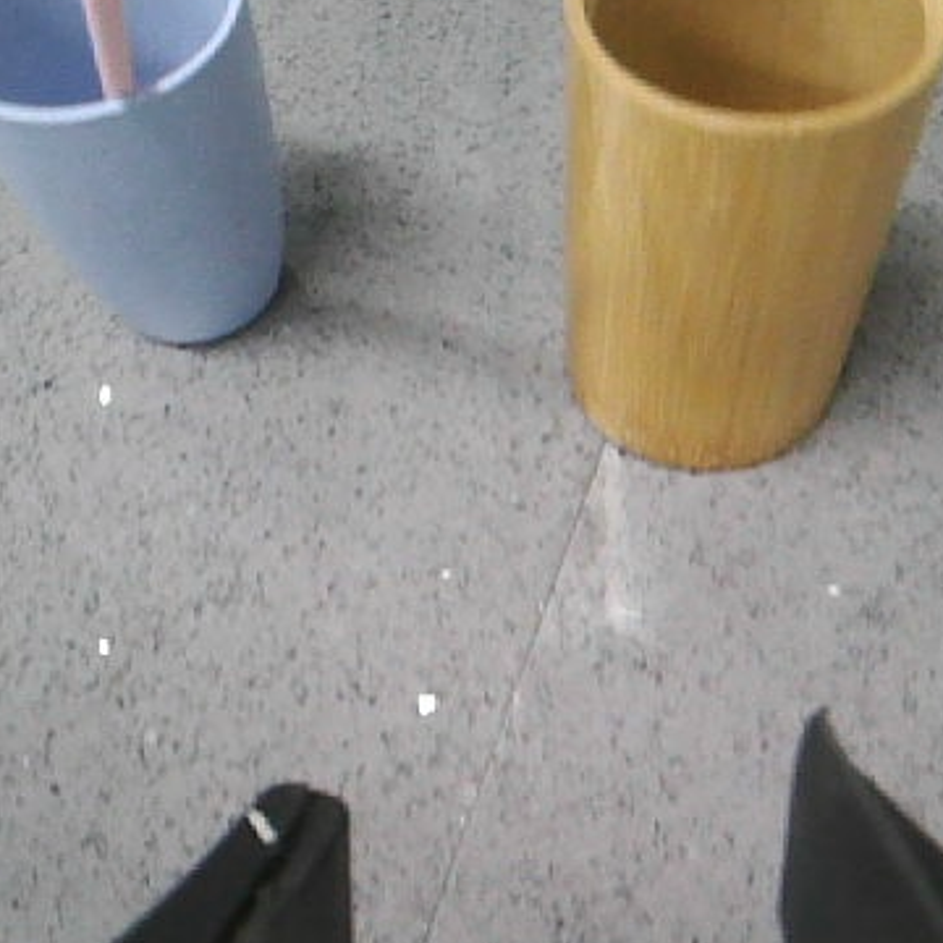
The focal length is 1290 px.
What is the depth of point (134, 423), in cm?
38.2
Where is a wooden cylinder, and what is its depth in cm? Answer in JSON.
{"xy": [755, 58], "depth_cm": 32.6}
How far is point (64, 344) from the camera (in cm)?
39.7
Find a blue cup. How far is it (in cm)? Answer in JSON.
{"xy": [155, 184], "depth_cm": 32.1}
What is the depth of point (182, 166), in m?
0.320
